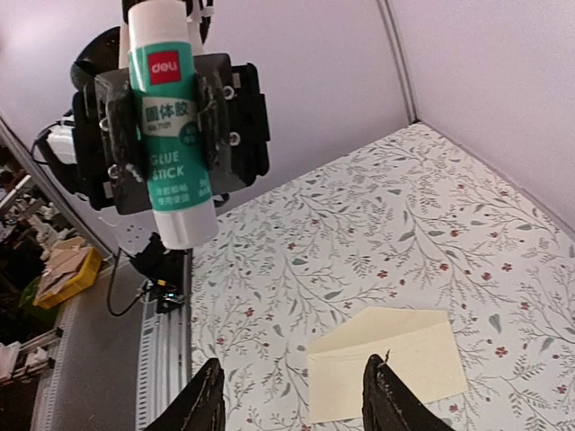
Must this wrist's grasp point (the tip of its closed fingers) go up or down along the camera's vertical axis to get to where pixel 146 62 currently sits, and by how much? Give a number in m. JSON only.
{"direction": "up", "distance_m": 0.092}

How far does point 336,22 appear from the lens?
0.646 metres

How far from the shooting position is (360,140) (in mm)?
853

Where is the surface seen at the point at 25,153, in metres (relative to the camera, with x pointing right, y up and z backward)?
(-0.709, 0.161, -0.604)

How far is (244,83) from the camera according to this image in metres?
0.155

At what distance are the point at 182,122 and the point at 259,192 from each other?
79.5 centimetres

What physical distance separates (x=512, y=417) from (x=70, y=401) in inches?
34.32

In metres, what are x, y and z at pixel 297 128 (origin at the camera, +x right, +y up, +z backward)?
(0.025, 0.225, -0.793)

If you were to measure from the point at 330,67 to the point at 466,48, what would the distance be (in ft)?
1.145

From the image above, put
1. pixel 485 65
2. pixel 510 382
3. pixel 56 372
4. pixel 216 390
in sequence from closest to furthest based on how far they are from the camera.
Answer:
1. pixel 216 390
2. pixel 510 382
3. pixel 485 65
4. pixel 56 372

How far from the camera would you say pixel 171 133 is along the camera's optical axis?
76 millimetres

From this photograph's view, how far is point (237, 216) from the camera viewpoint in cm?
79.0

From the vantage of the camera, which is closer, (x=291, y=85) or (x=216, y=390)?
(x=216, y=390)

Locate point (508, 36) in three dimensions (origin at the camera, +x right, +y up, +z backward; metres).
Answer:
(0.356, 0.287, -0.348)

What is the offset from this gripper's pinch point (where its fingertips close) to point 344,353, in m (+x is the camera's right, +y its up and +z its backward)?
(0.081, -0.153, -0.322)

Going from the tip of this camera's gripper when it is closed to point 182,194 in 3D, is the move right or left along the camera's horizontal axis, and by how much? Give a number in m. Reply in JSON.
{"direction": "left", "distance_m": 0.031}

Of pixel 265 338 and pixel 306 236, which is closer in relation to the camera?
pixel 265 338

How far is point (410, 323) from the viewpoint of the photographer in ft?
1.336

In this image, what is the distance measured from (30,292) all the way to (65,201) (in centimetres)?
234.9

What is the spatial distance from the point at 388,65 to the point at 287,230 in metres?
0.523

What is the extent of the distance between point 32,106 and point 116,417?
2.483 ft

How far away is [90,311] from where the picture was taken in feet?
2.451

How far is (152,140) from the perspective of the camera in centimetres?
7.5

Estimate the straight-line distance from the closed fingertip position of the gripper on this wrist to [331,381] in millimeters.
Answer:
358

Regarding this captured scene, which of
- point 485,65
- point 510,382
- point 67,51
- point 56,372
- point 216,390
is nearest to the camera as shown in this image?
point 216,390

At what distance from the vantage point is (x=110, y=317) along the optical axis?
0.690 m

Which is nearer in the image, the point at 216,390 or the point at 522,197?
the point at 216,390
